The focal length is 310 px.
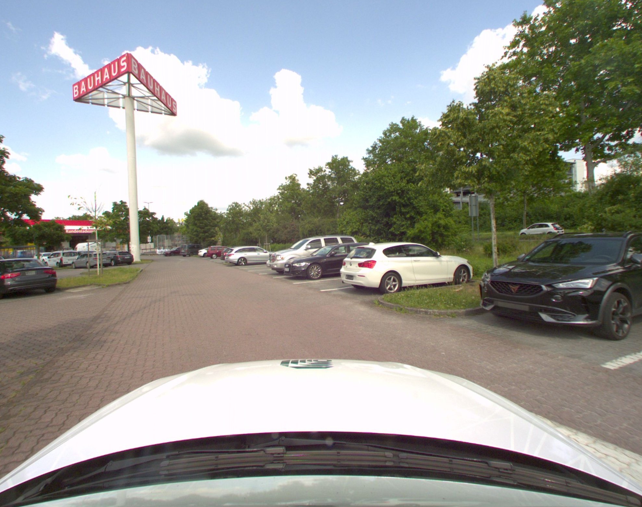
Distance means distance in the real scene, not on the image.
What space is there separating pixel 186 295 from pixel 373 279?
232 inches

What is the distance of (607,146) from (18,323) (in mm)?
31135

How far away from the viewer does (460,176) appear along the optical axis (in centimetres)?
796

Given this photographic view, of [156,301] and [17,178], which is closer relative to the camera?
[156,301]

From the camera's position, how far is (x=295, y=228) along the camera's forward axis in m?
38.0

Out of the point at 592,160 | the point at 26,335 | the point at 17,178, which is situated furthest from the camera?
the point at 592,160

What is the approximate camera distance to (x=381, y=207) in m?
21.0

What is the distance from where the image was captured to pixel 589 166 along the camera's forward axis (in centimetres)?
1956

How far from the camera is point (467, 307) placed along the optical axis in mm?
6559

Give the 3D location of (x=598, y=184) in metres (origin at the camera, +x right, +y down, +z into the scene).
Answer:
(10.85, -2.69, 12.96)

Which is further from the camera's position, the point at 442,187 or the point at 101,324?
the point at 442,187

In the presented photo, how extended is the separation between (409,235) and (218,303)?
557 inches

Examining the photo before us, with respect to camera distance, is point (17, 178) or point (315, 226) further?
point (315, 226)

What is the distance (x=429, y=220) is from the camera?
18926mm

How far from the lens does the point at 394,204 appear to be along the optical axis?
20.4 meters

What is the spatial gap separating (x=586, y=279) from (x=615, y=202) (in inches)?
419

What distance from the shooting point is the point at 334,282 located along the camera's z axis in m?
12.2

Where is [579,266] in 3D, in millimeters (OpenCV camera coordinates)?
(3935, 188, 5088)

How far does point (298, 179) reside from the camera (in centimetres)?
5851

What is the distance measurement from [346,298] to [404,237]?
1259 centimetres

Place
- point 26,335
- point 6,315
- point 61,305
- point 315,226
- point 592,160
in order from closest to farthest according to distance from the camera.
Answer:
point 26,335 < point 6,315 < point 61,305 < point 592,160 < point 315,226

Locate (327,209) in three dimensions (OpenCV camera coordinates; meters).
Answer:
(0.86, -6.68, 48.57)

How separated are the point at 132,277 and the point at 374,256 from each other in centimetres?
1275
